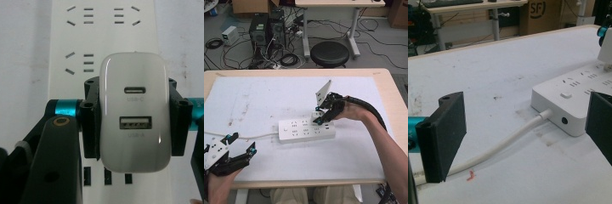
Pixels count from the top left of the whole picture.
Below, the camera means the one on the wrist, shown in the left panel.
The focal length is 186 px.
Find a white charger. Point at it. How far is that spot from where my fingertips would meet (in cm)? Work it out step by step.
Where the fingertips would meet: at (128, 112), depth ≈ 11.2 cm
White charger: at (135, 111), depth ≈ 9.0 cm
Forward = object depth − fingertip depth = 9.0 − 11.2 = -2.2 cm
Right of the fingertips ≈ 0.2 cm
Down from the fingertips ≈ -0.2 cm
Straight-line distance = √(forward² + right² + down²) = √((-2.2)² + 0.2² + (-0.2)²) = 2.2 cm
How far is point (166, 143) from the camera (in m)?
0.089
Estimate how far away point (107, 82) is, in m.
0.093
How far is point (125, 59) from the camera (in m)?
0.096
